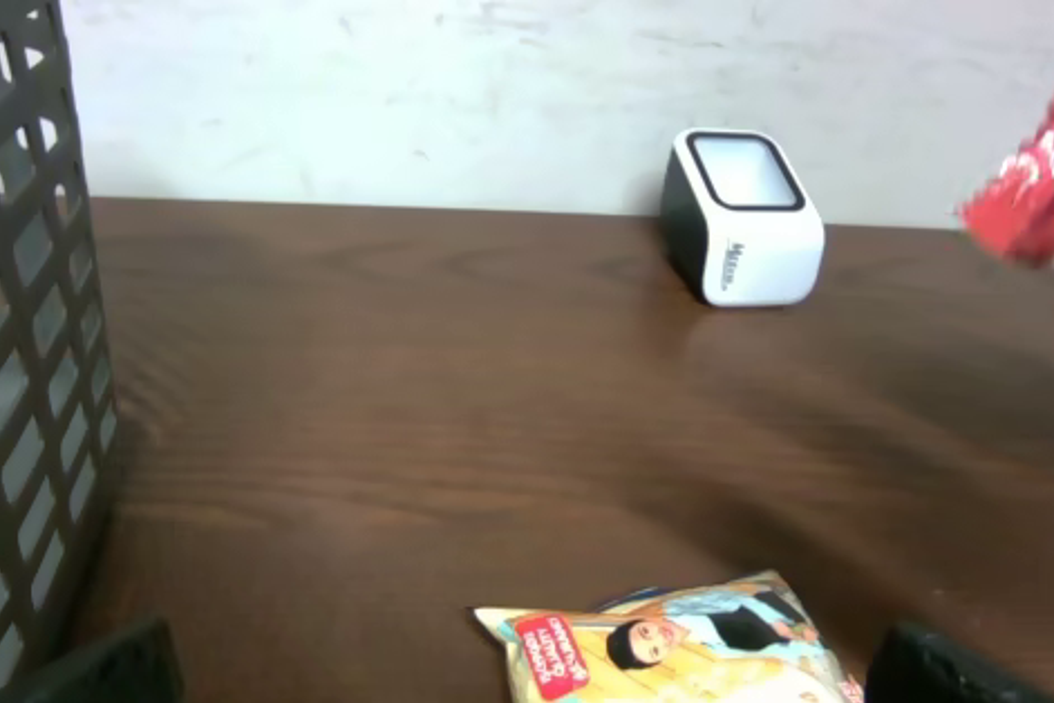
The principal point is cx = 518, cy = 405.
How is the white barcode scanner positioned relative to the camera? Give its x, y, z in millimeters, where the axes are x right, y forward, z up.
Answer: (145, 475, 120)
